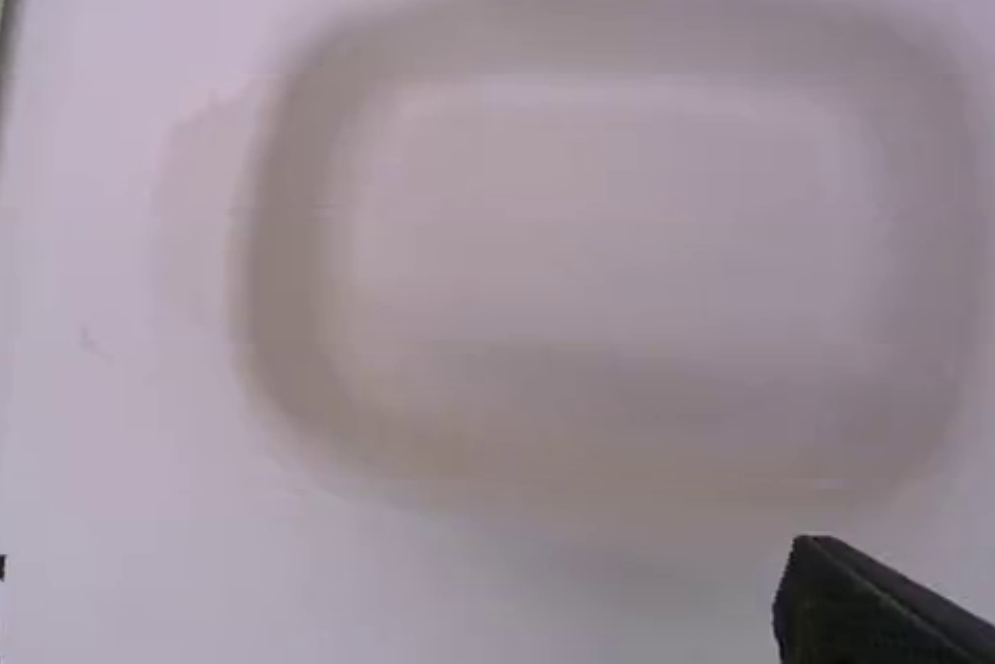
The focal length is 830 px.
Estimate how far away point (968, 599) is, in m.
0.21
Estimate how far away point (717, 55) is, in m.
0.24
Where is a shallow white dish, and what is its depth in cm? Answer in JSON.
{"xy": [616, 256], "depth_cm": 24.0}
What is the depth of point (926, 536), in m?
0.21
